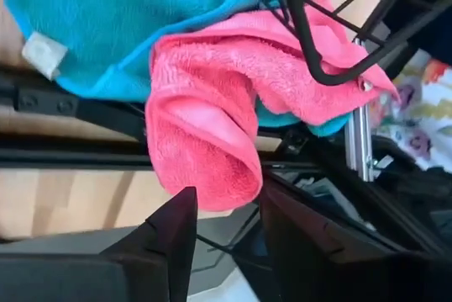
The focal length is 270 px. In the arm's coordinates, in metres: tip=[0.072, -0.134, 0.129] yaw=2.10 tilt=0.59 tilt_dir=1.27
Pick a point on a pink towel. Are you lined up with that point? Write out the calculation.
Pink towel: pixel (205, 135)
Where the gripper would land: (170, 103)
Error right in the picture ≈ 0.014 m
Error up in the picture ≈ -0.013 m
Picture right, in the arm's axes = (cos(yaw), sin(yaw)) = (cos(2.10), sin(2.10)) = (-0.505, 0.863)
Picture up, in the arm's axes = (-sin(yaw), cos(yaw)) = (-0.863, -0.505)
Move = error right × picture right + error up × picture up = 0.014 × (-0.505, 0.863) + (-0.013) × (-0.863, -0.505) = (0.004, 0.019) m
Target = tip + move = (0.072, -0.134) + (0.004, 0.019) = (0.076, -0.115) m
Length of the move = √(0.004² + 0.019²) = 0.019 m
Lined up (within 0.02 m)? 0.019 < 0.02, so yes
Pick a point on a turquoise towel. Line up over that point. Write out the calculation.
Turquoise towel: pixel (104, 42)
Where the gripper would land: (170, 103)
Error right in the picture ≈ -0.023 m
Error up in the picture ≈ 0.016 m
Picture right, in the arm's axes = (cos(yaw), sin(yaw)) = (cos(2.10), sin(2.10)) = (-0.505, 0.863)
Picture up, in the arm's axes = (-sin(yaw), cos(yaw)) = (-0.863, -0.505)
Move = error right × picture right + error up × picture up = -0.023 × (-0.505, 0.863) + 0.016 × (-0.863, -0.505) = (-0.002, -0.028) m
Target = tip + move = (0.072, -0.134) + (-0.002, -0.028) = (0.070, -0.162) m
Length of the move = √((-0.002)² + (-0.028)²) = 0.028 m
Already lined up (within 0.02 m)? 0.028 ≥ 0.02, so no
